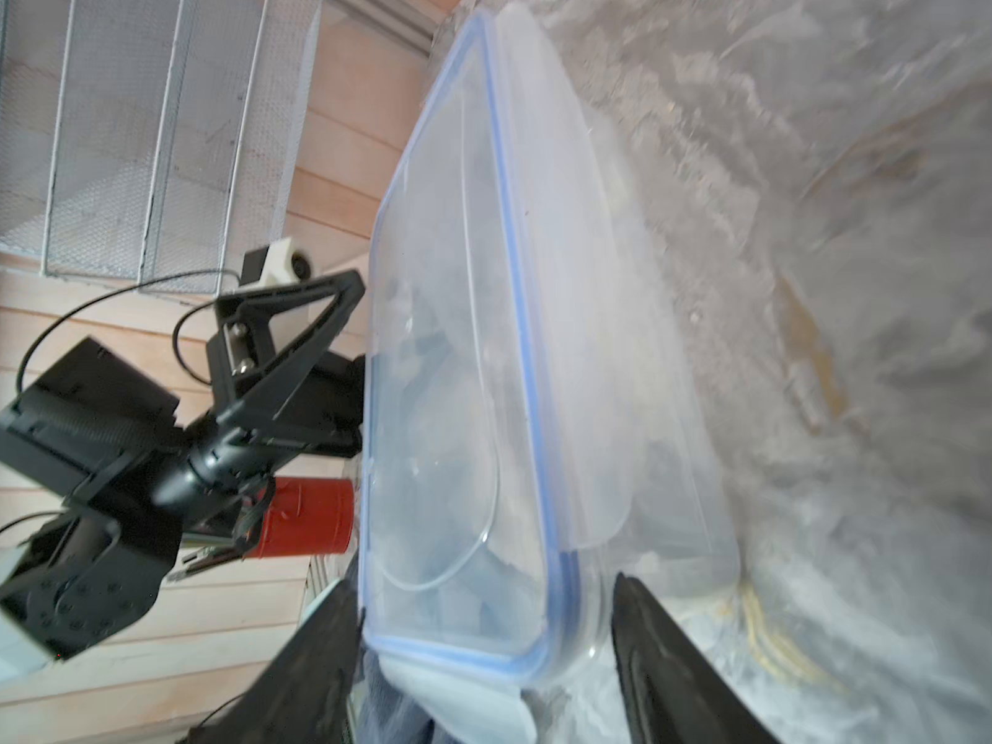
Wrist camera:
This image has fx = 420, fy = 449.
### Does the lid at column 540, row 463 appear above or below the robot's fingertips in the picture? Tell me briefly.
The lid at column 540, row 463 appears above the robot's fingertips in the picture.

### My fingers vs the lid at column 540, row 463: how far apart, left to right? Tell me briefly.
For the lid at column 540, row 463: 0.010 m right.

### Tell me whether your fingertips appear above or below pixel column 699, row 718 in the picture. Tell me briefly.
The fingertips appear above pixel column 699, row 718 in the picture.

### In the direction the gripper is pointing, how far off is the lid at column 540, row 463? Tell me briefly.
0.005 m forward.

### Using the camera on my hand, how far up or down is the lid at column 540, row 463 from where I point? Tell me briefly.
Should be 0.033 m up.

